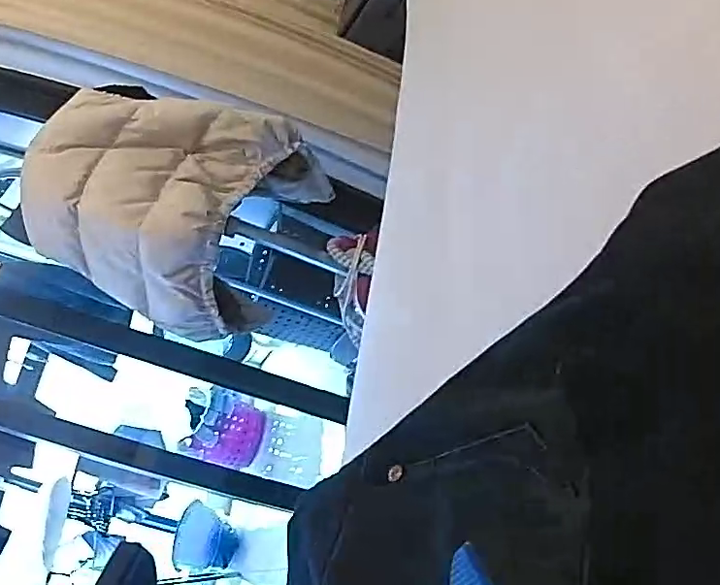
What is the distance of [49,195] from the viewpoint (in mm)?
1059

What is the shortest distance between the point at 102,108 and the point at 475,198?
959 millimetres

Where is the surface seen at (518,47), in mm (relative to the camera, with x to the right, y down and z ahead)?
(124, -192, 420)

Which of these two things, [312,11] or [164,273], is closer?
[164,273]

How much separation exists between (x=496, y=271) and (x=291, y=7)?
1786 millimetres

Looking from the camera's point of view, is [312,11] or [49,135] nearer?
[49,135]

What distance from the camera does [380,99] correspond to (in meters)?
1.810

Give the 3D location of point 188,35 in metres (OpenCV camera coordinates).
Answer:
(-0.470, -0.767, 1.564)

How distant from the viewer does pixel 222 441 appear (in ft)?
8.040

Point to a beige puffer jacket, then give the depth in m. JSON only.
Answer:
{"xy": [152, 206], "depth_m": 1.069}

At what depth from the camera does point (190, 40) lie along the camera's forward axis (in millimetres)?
1559

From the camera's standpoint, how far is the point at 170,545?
2344 mm

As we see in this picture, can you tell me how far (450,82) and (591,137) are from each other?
0.249 m

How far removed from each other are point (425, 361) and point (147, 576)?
0.298 meters

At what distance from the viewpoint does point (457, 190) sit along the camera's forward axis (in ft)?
1.429

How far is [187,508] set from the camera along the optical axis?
92.93 inches

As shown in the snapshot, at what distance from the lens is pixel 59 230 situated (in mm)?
1078

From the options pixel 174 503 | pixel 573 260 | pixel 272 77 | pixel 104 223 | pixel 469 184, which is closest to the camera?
pixel 573 260
